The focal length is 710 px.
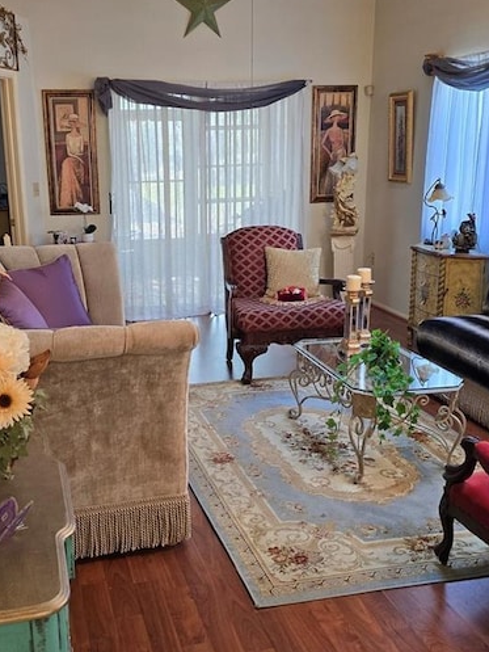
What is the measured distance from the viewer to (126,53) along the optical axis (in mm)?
6315

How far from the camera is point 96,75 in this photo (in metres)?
6.28

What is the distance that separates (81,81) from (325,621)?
524 cm

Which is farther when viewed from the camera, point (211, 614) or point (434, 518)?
point (434, 518)

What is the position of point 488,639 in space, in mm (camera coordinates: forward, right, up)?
(2453, 810, -1051)

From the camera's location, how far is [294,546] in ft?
9.65

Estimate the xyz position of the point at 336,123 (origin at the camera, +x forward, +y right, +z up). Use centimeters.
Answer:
(703, 88, 197)

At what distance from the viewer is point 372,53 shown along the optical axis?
7043 mm

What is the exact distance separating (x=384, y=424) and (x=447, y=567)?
699mm

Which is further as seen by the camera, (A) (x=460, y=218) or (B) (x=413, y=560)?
(A) (x=460, y=218)

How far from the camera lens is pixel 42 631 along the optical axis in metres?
1.32

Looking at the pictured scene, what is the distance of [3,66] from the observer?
542cm

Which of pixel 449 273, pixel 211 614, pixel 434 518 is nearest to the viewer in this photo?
pixel 211 614

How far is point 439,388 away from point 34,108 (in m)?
4.33

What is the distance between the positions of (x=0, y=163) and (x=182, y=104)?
112 inches

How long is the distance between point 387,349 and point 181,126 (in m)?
3.88

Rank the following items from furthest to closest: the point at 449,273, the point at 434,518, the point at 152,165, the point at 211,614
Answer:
the point at 152,165 → the point at 449,273 → the point at 434,518 → the point at 211,614

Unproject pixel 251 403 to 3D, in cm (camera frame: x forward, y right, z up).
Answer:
(449, 3, -49)

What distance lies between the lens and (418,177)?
21.1ft

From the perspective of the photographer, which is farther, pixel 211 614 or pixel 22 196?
pixel 22 196

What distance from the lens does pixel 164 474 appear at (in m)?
2.82

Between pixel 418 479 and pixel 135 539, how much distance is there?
1.47 meters

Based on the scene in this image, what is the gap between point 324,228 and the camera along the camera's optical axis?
7238 mm
